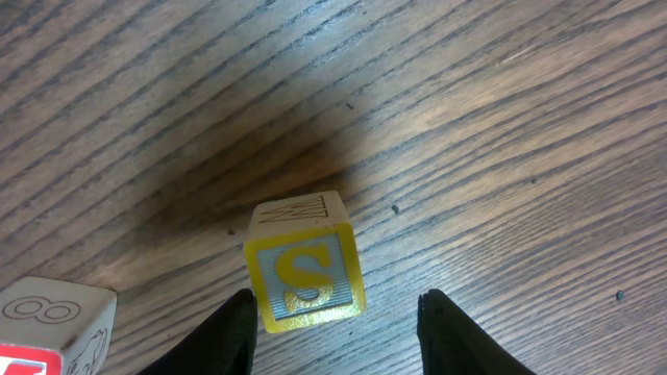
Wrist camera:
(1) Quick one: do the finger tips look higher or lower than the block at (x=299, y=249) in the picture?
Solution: lower
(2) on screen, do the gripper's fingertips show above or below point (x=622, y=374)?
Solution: above
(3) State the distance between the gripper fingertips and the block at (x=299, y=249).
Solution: 2.0 cm
